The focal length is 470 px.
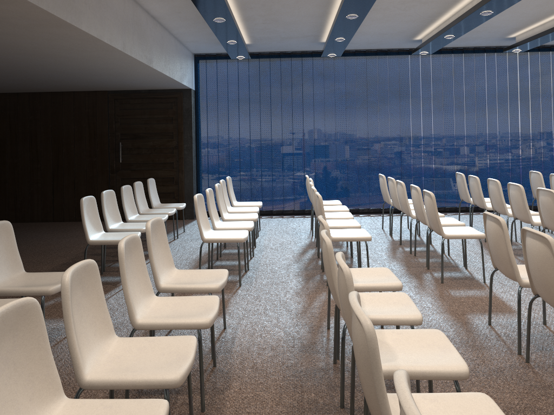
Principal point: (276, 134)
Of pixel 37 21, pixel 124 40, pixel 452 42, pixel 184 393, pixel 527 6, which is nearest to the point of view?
pixel 184 393

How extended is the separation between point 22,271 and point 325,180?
616cm

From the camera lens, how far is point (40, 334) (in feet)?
5.86

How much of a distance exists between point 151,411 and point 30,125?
8436 mm

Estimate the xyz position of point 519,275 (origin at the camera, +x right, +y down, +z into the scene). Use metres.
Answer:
(1.63, 0.95, 3.18)

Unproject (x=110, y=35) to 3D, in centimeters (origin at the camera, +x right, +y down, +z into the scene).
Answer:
(-170, -100, 482)

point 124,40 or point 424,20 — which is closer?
point 124,40

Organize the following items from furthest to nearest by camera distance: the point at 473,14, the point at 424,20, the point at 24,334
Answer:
the point at 424,20 > the point at 473,14 > the point at 24,334

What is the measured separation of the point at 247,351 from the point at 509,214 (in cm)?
413

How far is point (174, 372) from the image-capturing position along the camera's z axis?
6.60ft

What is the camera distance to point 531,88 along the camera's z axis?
29.4 ft

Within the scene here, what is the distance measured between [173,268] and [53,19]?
2196 mm

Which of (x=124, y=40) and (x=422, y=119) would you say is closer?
(x=124, y=40)

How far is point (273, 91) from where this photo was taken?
9.10 metres

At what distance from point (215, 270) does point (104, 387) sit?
1.65 meters

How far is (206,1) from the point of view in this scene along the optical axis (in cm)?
497

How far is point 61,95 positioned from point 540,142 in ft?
29.8

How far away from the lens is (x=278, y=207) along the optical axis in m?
9.07

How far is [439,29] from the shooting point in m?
7.23

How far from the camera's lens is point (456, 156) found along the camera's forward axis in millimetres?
8990

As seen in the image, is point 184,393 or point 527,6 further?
point 527,6

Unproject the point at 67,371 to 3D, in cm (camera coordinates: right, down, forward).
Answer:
(-134, 152, 303)

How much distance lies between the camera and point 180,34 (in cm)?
749
